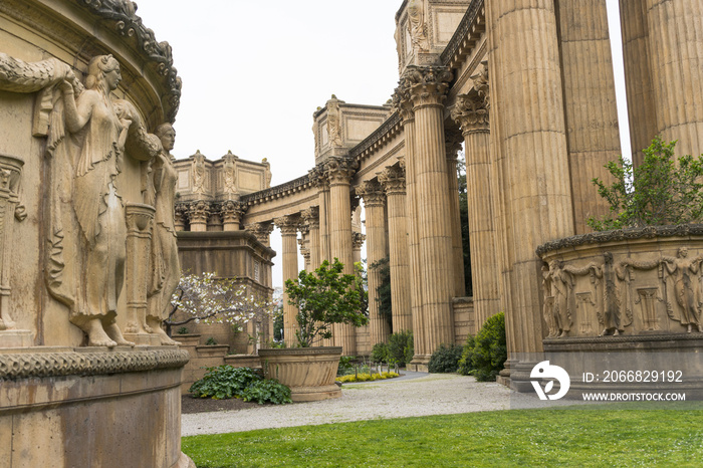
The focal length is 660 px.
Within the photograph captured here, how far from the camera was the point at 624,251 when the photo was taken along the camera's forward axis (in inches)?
517

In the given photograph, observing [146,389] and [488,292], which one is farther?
[488,292]

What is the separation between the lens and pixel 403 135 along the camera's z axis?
38281mm

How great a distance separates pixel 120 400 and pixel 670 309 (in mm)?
11071

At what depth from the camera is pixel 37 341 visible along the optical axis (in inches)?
170

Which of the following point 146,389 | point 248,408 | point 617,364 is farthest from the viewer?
point 248,408

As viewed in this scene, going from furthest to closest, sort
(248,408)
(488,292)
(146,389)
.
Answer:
(488,292) > (248,408) > (146,389)

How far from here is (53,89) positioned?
4.62 m

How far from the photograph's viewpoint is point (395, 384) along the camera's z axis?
23625mm

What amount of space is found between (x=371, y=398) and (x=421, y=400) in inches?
78.7

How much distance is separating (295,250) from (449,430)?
149ft

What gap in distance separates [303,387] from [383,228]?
27016 millimetres

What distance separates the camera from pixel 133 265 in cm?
570

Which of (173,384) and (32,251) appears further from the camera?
(173,384)

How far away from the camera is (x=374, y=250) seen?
4403 cm

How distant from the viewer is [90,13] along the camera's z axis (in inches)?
198

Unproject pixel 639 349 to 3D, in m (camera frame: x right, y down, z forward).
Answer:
(5.59, 2.26, 12.81)

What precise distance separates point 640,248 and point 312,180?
36.9 m

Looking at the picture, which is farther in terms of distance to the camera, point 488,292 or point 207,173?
point 207,173

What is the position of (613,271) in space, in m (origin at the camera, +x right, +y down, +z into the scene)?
(5.25, 0.76, 13.23)

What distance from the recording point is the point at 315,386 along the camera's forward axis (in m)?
18.1

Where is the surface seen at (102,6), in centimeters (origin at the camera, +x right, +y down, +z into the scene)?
(-192, -175, 508)

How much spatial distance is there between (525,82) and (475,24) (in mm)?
10711
